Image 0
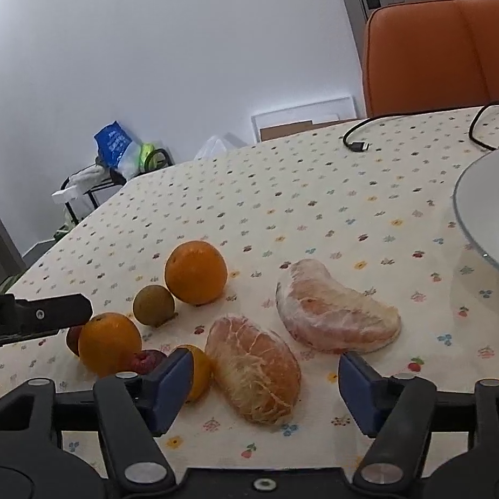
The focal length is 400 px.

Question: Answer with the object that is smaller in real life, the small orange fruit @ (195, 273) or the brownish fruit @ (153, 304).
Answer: The brownish fruit.

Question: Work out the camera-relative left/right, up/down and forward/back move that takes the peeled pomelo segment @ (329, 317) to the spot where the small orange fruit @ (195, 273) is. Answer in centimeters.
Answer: Left by 7.3 centimetres / up by 1.9 centimetres / forward by 5.6 centimetres.

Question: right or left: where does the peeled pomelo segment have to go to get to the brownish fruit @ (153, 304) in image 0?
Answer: Left.

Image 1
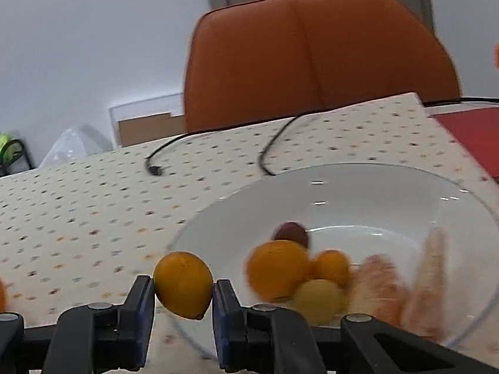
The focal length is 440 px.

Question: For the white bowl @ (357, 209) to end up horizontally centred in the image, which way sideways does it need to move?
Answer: Left.

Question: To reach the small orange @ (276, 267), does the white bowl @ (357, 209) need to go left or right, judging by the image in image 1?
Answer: Left.

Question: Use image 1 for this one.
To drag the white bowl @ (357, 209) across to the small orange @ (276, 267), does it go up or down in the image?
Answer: Down.

